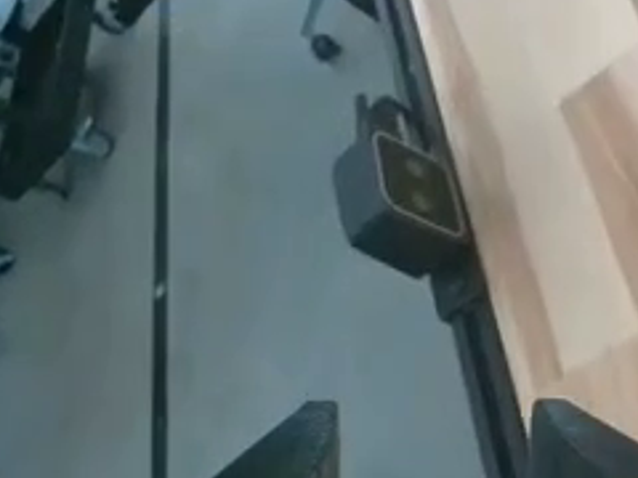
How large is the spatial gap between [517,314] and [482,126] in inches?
3.81

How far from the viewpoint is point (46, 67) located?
3282 mm

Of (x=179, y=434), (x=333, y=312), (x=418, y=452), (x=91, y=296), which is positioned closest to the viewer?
(x=418, y=452)

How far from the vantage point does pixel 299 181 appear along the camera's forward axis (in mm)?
2115

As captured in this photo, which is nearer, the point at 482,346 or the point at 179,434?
the point at 482,346

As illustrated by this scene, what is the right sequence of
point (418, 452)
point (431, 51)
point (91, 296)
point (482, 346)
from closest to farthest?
point (482, 346), point (431, 51), point (418, 452), point (91, 296)

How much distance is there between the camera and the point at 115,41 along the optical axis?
139.17 inches

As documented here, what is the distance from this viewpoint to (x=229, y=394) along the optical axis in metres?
2.008

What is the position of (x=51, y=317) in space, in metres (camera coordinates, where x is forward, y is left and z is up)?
(3.005, 0.918, -0.274)

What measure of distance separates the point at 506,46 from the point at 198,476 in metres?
1.753

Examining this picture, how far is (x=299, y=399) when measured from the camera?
1803 mm

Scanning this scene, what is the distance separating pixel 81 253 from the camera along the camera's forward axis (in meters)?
3.008

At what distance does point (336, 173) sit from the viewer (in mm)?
356

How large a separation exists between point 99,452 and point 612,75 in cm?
226.8

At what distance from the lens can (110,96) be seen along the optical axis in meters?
3.360

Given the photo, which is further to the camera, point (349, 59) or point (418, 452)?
point (349, 59)

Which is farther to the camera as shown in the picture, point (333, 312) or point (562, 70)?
point (333, 312)

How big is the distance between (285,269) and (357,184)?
5.531 ft

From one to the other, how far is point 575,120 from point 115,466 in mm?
2156

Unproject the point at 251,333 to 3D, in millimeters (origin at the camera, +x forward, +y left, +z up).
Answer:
(2033, 157, -224)

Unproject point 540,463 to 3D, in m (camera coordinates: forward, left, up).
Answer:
(0.101, -0.027, -0.027)

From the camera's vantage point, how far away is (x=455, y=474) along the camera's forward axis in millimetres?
1417

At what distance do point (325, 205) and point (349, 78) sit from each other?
1.106 feet
